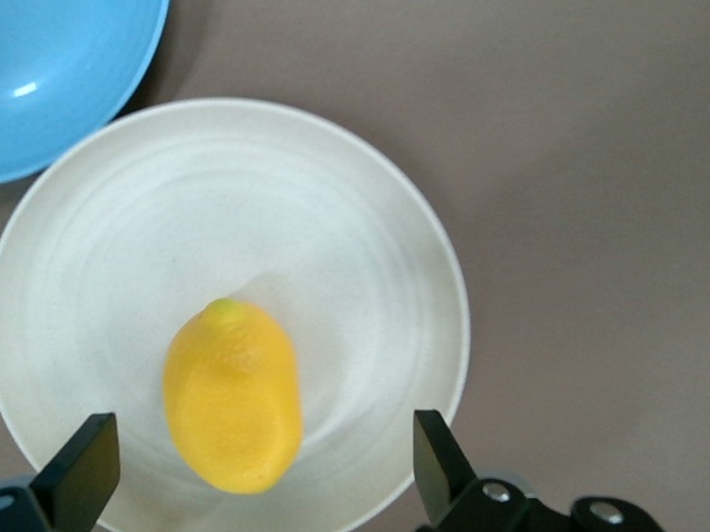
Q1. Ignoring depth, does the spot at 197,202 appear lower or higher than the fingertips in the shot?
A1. Higher

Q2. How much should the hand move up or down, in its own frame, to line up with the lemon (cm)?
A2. Up by 0.1 centimetres

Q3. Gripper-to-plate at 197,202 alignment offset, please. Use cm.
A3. Left by 3.6 centimetres, up by 6.7 centimetres

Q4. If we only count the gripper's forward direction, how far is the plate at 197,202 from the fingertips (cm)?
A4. 7.9 centimetres

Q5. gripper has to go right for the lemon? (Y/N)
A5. N

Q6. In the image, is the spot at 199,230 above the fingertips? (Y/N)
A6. Y

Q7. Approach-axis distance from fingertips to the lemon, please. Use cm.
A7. 2.9 centimetres

